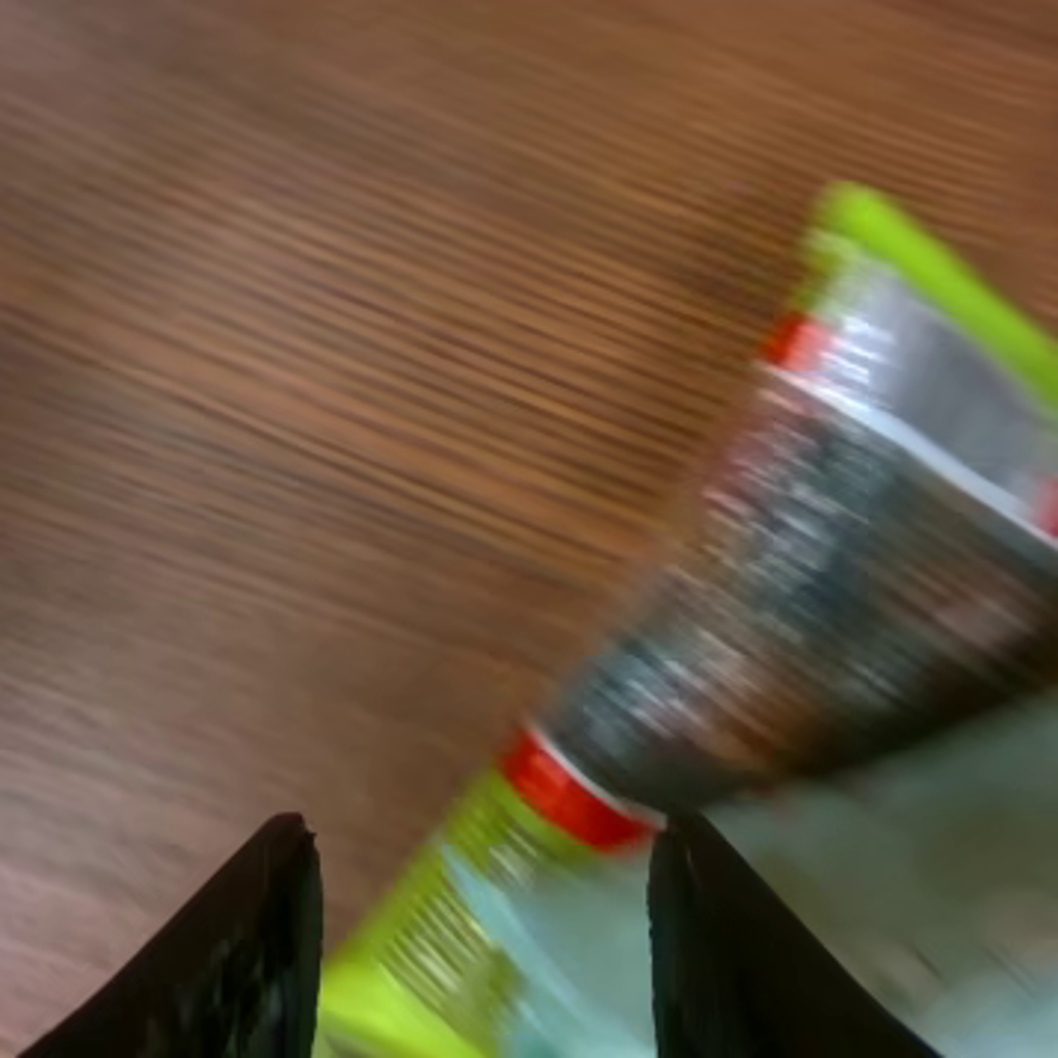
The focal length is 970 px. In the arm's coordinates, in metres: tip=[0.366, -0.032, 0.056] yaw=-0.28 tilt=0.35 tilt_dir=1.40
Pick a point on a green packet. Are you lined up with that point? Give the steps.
Green packet: at (419, 994)
Where the gripper would land: (501, 682)
Gap right in the image ~ -0.014 m
Gap up in the image ~ -0.057 m
Image right, in the arm's axes = (cos(yaw), sin(yaw)) = (cos(-0.28), sin(-0.28)) = (0.961, -0.276)
Image up, in the arm's axes = (-sin(yaw), cos(yaw)) = (0.276, 0.961)
Move = gap right * image right + gap up * image up = -0.014 * (0.961, -0.276) + (-0.057) * (0.276, 0.961) = (-0.029, -0.051) m
Target = tip + move = (0.366, -0.032) + (-0.029, -0.051) = (0.337, -0.083) m
Distance to move = sqrt((-0.029)**2 + (-0.051)**2) = 0.059 m
Lined up (within 0.02 m)? 0.059 >= 0.02, so no
